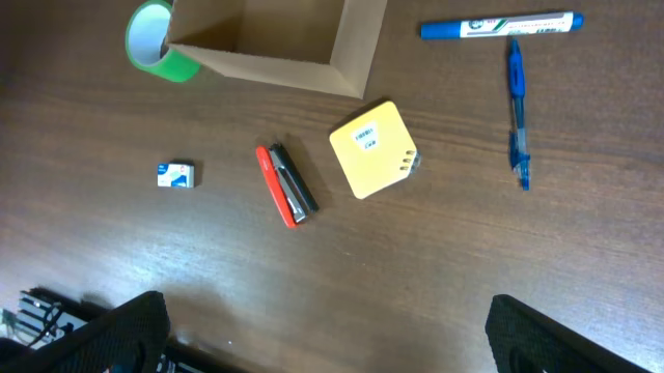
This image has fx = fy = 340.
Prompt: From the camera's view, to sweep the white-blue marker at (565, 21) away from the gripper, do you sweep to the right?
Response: Yes

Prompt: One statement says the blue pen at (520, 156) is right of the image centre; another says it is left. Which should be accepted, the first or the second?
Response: The first

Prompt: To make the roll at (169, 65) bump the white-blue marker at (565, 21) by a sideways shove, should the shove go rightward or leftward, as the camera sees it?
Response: Rightward

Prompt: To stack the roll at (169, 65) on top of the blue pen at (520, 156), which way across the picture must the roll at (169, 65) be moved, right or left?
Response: Right

